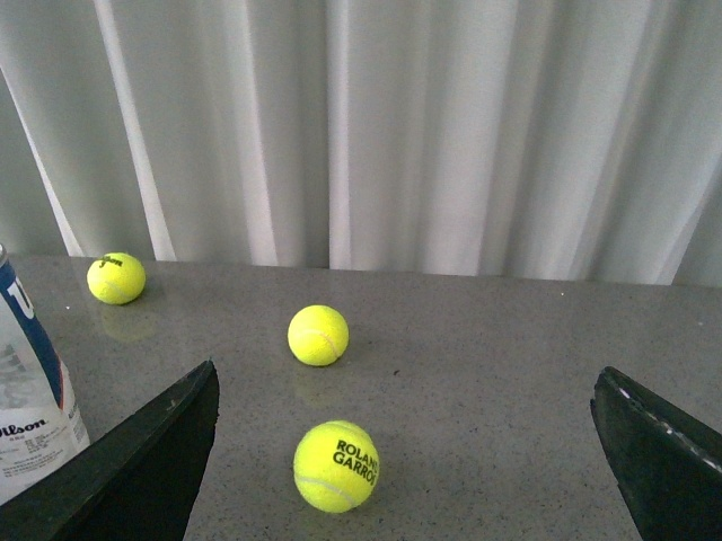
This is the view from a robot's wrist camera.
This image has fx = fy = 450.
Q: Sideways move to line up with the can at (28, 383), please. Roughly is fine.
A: 22 centimetres left.
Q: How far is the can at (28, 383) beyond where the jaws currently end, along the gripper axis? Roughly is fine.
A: 14 centimetres forward.
